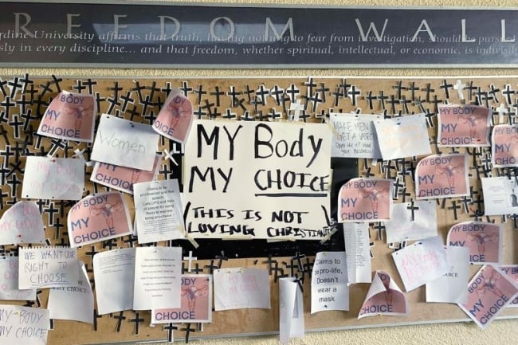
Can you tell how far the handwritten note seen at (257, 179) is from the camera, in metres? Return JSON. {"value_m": 2.958}
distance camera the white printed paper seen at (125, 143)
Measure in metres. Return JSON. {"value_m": 2.886}
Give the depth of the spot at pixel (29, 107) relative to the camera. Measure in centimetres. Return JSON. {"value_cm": 286.2}
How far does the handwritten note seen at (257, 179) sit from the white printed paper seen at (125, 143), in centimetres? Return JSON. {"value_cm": 60.5}
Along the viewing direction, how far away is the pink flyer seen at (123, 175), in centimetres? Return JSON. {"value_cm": 289.5}
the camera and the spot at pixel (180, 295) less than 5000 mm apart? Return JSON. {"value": true}
